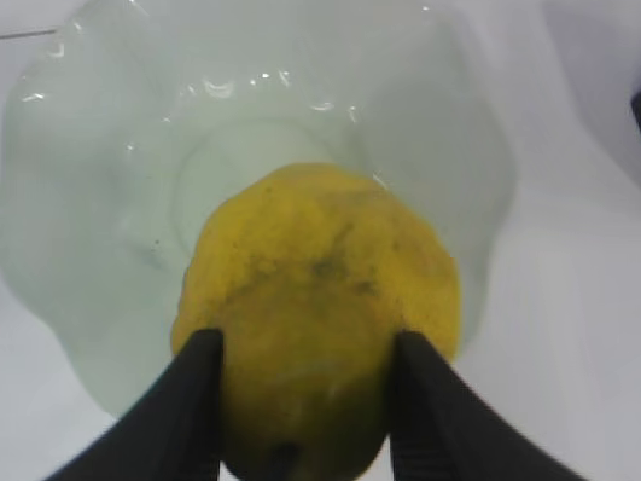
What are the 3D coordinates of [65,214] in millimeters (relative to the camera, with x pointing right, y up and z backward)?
(-114, 12, -263)

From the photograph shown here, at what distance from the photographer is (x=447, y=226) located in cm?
30.1

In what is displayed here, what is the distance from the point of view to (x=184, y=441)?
8.4 centimetres

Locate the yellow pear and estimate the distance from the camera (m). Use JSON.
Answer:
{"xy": [320, 324], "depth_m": 0.104}

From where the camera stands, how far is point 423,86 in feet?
0.91

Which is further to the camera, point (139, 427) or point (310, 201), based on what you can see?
point (310, 201)

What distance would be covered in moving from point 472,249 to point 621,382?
0.296 feet

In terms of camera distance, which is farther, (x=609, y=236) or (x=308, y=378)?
(x=609, y=236)

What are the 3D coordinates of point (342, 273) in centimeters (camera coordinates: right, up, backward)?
(0.4, -0.6, -11.5)

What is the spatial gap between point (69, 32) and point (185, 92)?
0.06m

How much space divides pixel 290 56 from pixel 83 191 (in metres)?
0.12

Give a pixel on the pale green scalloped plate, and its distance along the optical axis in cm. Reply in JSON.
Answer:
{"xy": [92, 190], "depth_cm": 27.7}

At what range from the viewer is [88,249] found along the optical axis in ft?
0.89

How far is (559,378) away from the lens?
0.29 m

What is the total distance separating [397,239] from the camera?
12.7 centimetres

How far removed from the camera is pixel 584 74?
0.32 metres

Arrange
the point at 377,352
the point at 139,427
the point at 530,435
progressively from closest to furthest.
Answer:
the point at 139,427 < the point at 377,352 < the point at 530,435

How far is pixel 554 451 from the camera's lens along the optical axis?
28.3cm
